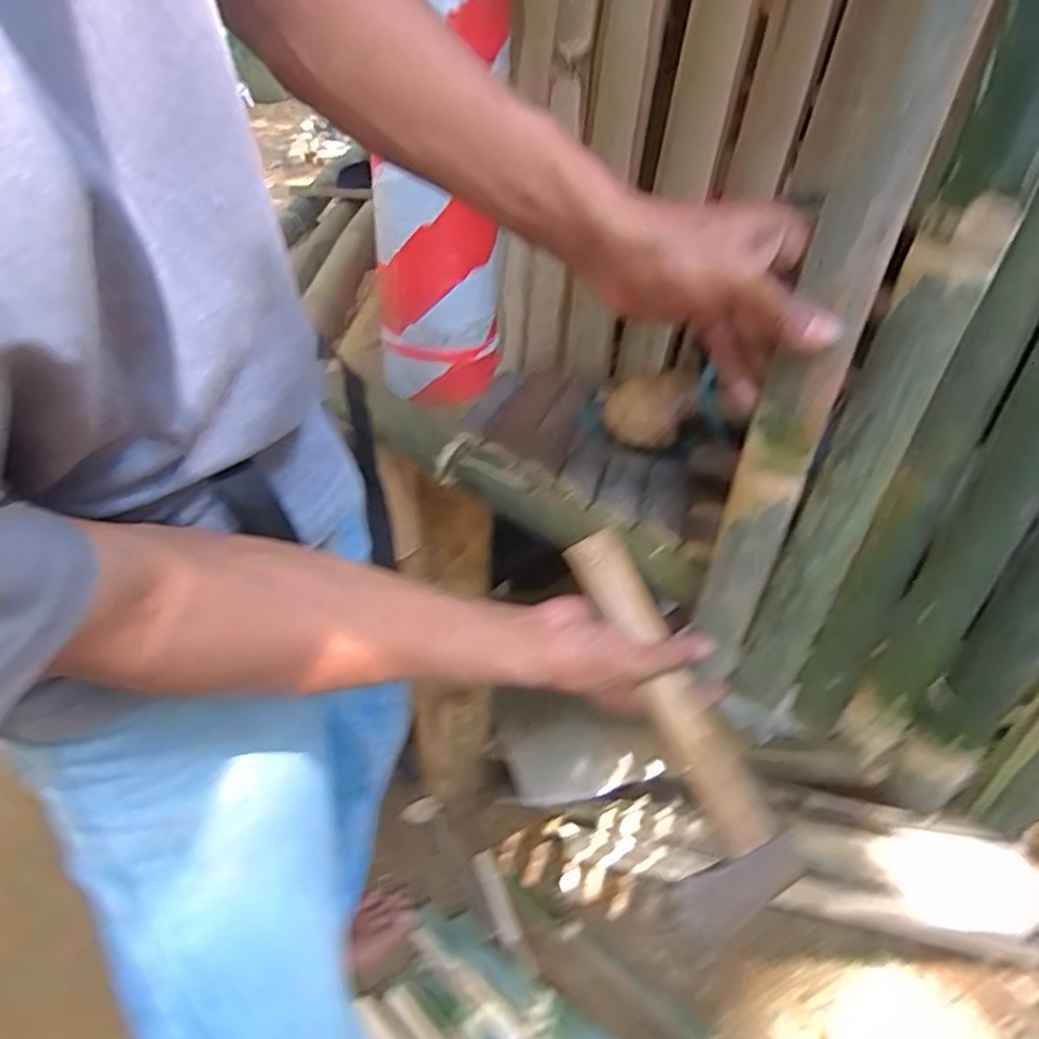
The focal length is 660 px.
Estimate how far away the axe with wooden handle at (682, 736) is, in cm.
45.8
